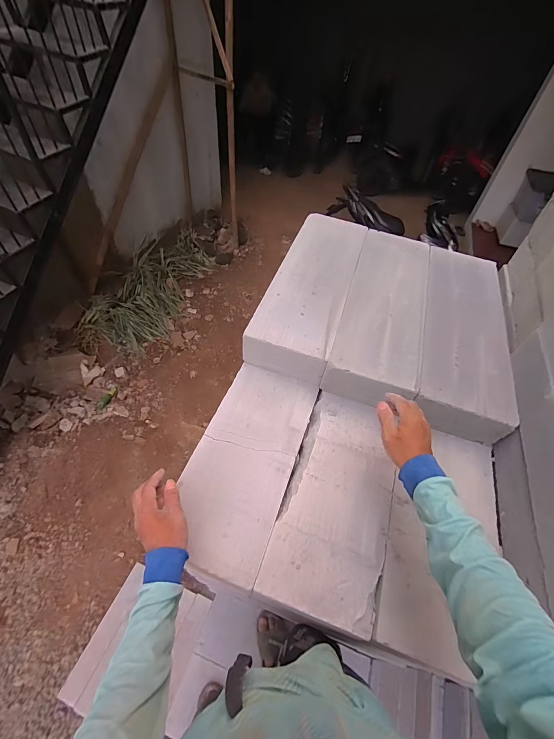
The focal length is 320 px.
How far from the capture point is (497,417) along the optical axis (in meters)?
0.652

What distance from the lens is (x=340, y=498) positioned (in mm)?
619

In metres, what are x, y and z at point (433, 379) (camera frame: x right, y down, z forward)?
(0.339, 0.022, 0.698)

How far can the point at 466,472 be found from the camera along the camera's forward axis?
67.0 cm

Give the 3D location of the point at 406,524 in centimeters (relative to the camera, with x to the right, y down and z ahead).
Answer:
(24.2, 28.8, 59.9)

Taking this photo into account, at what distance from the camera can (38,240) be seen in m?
1.925

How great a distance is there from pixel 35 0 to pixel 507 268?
7.795ft

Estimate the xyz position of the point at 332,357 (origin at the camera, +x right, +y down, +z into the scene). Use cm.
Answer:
(12.1, -2.6, 70.3)

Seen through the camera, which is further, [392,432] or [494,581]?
[392,432]

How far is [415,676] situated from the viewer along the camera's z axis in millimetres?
847

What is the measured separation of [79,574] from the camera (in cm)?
200.0

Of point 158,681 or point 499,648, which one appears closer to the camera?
point 499,648

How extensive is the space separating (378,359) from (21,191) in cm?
214.8

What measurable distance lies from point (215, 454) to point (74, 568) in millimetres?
2080

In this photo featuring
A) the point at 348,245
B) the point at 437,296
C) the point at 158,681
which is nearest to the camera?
the point at 158,681

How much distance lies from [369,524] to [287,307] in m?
0.500

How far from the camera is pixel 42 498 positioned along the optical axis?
2.268 m

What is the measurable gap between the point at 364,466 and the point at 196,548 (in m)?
0.354

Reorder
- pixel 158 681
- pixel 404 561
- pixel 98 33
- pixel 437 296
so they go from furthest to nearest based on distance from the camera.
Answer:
1. pixel 98 33
2. pixel 437 296
3. pixel 404 561
4. pixel 158 681

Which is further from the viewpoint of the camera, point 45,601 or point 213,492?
point 45,601

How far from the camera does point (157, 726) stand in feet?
1.161

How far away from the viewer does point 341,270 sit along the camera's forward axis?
0.870 metres

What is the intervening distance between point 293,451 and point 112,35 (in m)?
2.605
